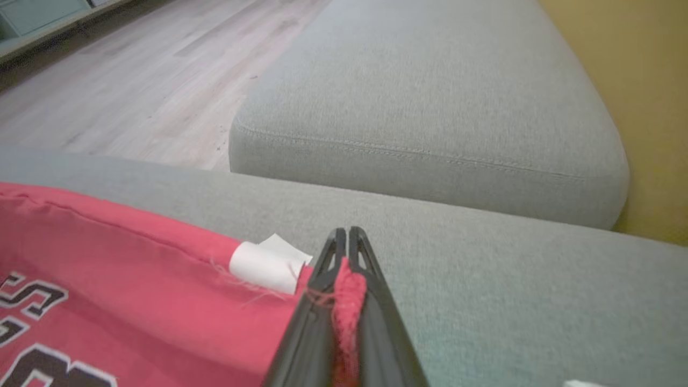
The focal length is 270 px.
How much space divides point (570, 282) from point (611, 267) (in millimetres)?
48

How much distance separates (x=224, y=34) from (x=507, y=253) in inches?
73.72

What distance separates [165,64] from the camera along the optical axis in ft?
4.265

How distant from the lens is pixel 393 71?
382 millimetres

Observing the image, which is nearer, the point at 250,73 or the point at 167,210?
the point at 167,210

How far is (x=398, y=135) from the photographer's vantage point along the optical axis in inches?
13.04

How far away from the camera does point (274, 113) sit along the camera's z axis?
368mm

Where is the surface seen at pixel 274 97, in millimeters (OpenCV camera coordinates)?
(-102, -172, 383)

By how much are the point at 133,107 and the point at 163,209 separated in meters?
1.181

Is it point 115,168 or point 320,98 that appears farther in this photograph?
point 320,98

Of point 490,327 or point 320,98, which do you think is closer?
point 490,327

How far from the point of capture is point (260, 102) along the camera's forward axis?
1.262 feet

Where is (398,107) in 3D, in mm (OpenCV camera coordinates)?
(70, -140, 344)

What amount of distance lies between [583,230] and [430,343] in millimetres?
190

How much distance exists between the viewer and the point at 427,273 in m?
0.182

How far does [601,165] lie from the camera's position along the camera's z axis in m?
0.300

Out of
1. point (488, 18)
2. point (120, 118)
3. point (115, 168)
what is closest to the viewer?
point (115, 168)

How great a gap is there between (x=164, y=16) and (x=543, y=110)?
96.11 inches

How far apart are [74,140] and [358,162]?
3.981 feet

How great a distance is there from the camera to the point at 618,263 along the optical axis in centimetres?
19.9

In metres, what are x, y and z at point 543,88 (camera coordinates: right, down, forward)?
(0.272, -0.173, 0.354)

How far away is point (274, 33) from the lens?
1.466 m

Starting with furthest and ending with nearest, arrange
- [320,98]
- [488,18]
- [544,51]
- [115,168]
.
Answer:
[488,18] > [544,51] > [320,98] > [115,168]
